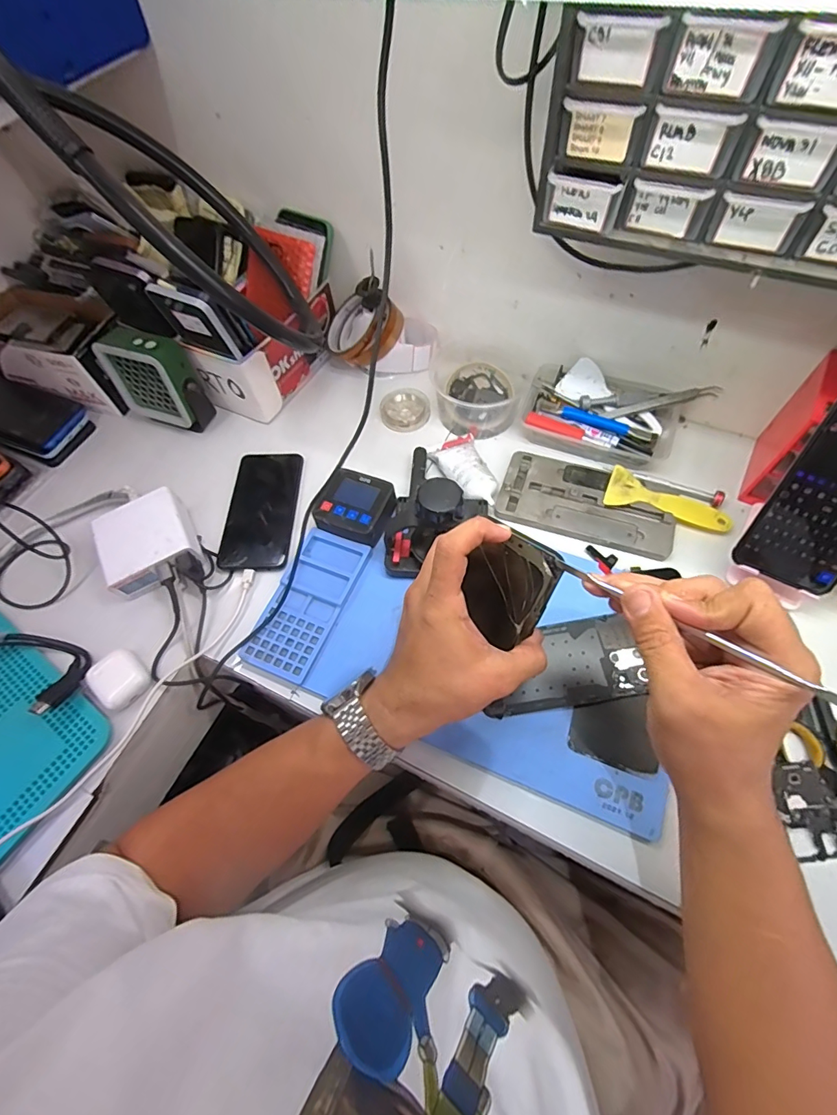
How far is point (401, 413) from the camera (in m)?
0.565
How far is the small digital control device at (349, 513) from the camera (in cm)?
48.7
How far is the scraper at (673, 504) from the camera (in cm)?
48.4
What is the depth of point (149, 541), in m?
0.463
